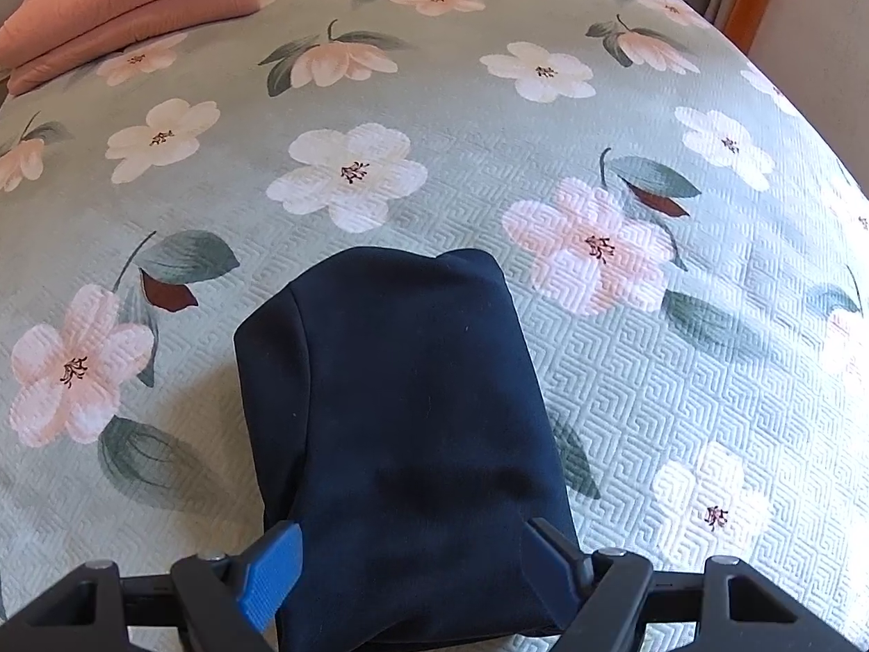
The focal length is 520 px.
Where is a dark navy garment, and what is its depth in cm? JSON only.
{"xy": [400, 428], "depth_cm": 43.4}
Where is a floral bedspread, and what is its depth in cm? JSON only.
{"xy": [751, 381], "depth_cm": 52.6}
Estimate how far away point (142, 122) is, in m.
0.684
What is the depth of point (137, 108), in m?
0.701
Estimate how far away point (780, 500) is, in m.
0.468
